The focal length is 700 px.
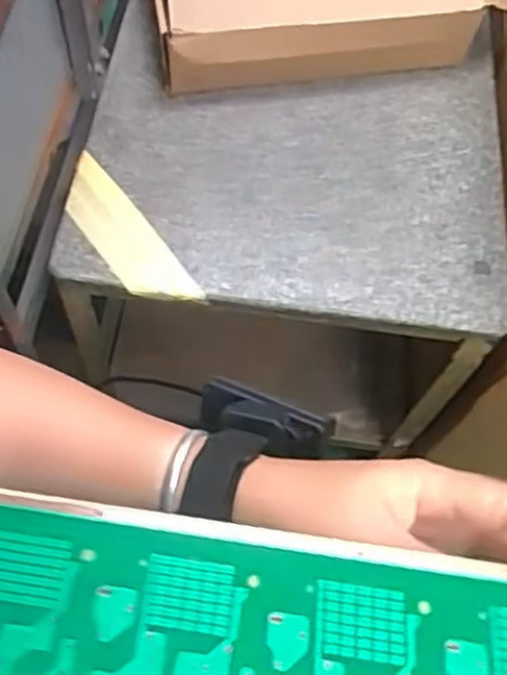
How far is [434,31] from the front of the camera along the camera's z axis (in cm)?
66.9

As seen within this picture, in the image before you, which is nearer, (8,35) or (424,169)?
(8,35)

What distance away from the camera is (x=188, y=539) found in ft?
0.881

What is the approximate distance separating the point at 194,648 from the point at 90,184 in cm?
49.2

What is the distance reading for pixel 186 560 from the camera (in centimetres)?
26.5

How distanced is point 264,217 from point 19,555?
441 millimetres

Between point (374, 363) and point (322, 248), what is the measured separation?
261mm

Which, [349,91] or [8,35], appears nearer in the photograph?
[8,35]

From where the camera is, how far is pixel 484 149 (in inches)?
27.03

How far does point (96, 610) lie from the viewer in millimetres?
254

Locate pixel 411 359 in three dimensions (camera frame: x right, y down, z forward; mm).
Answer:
(182, 22, 840)

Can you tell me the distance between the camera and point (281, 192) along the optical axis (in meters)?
0.659

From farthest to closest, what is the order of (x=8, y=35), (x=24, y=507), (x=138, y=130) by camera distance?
(x=138, y=130)
(x=8, y=35)
(x=24, y=507)

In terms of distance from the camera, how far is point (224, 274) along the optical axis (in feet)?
2.024

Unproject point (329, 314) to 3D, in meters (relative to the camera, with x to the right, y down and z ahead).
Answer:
(0.064, -0.024, 0.613)

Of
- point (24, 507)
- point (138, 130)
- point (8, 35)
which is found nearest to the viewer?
point (24, 507)

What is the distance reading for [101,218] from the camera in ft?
2.083

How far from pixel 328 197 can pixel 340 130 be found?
3.33 inches

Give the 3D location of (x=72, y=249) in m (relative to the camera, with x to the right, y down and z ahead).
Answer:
(-0.165, -0.082, 0.613)

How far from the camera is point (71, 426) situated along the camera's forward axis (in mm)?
360

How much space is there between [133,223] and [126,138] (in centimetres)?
10.1

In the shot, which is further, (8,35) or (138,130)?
(138,130)
